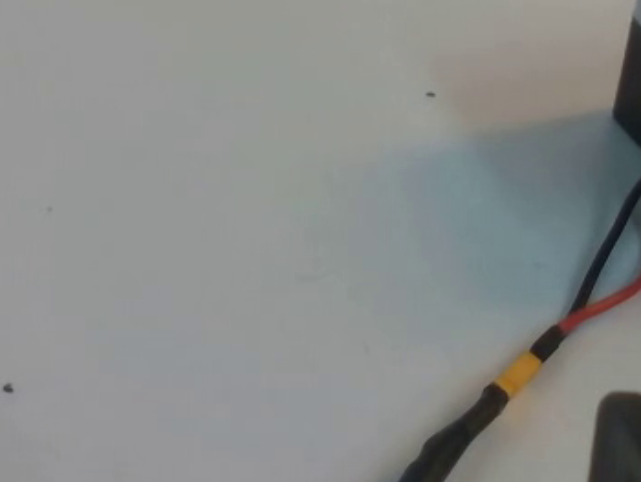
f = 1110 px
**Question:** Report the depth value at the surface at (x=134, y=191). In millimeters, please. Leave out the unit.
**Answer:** 342

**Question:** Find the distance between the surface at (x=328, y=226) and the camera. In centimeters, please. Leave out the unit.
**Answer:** 32.3

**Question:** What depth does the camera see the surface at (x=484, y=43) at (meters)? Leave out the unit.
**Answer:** 0.383

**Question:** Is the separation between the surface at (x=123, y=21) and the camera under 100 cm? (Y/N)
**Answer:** Y

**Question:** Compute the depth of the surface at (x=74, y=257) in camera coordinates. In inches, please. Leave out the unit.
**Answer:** 12.7

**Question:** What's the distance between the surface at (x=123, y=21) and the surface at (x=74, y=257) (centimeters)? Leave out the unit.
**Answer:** 12.6

